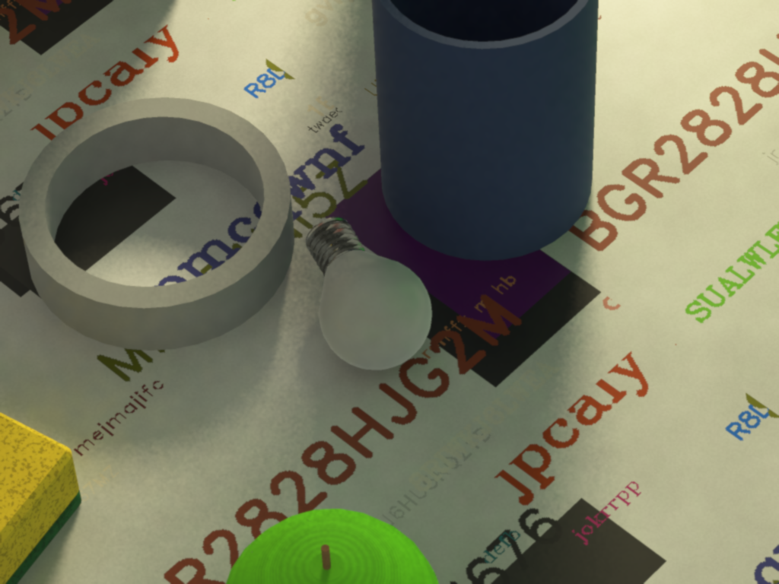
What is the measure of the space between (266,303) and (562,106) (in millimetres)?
127

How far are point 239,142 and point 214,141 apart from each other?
0.015 metres

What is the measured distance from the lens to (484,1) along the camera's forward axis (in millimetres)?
1015

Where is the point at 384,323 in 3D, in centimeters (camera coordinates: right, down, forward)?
(-0.2, 1.0, 95.9)

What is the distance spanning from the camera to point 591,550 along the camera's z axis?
94.0 cm

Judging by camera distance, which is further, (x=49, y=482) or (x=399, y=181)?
(x=399, y=181)

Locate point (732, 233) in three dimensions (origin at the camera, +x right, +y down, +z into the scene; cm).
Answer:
(12.0, -2.0, 101.8)

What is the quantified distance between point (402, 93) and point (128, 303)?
11.6 cm

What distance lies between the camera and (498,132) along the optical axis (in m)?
0.960

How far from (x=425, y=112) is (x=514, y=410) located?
0.105m

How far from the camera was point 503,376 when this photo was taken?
0.983m

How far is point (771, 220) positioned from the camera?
1.021 m

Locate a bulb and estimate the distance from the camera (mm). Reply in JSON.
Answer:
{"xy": [367, 300], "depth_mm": 960}

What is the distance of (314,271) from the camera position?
101.4 cm

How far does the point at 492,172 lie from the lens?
0.976 meters

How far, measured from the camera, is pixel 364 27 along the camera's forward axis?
108.3 centimetres

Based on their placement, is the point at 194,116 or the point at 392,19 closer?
the point at 392,19
